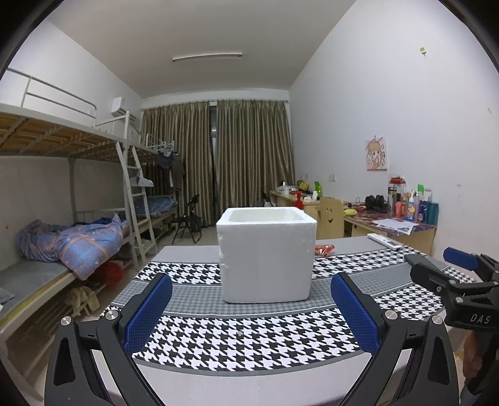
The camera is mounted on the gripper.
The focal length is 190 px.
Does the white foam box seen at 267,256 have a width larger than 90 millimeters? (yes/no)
Yes
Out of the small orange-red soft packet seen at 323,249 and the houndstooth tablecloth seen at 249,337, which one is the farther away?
The small orange-red soft packet
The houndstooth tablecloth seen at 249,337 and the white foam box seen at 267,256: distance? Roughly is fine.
~141 millimeters
